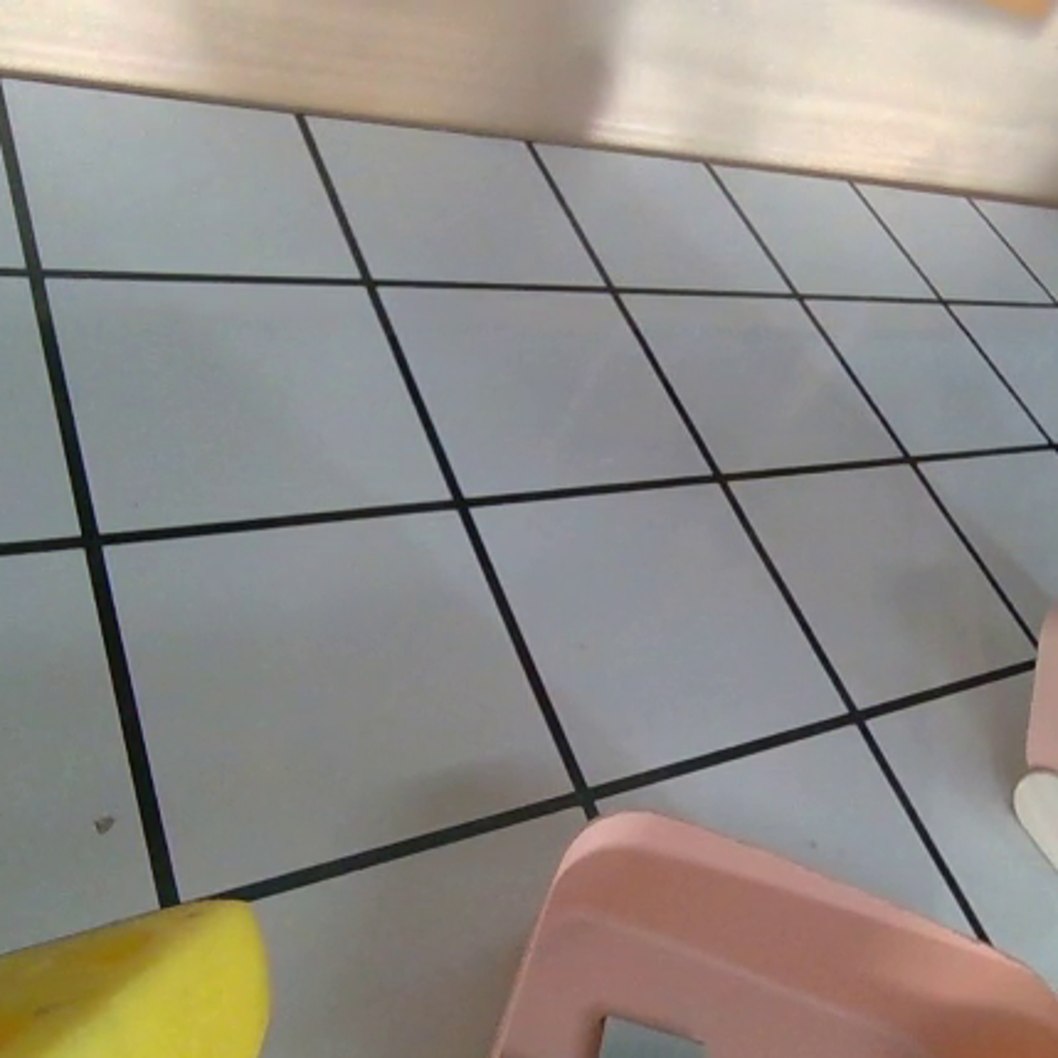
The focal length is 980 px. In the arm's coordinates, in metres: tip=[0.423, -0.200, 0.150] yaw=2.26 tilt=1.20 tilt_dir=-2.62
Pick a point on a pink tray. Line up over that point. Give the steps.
Pink tray: at (884, 1049)
Going straight down, the gripper lands: below the picture
Offset right in the picture ≈ 0.116 m
Offset up in the picture ≈ 0.040 m
Picture right, in the arm's axes = (cos(yaw), sin(yaw)) = (cos(2.26), sin(2.26)) = (-0.636, 0.772)
Picture up, in the arm's axes = (-sin(yaw), cos(yaw)) = (-0.772, -0.636)
Move = offset right × picture right + offset up × picture up = 0.116 × (-0.636, 0.772) + 0.040 × (-0.772, -0.636) = (-0.105, 0.064) m
Target = tip + move = (0.423, -0.200) + (-0.105, 0.064) = (0.318, -0.136) m
Distance to move = √((-0.105)² + 0.064²) = 0.123 m
Lined up to begin with (within 0.02 m)? 0.123 ≥ 0.02, so no
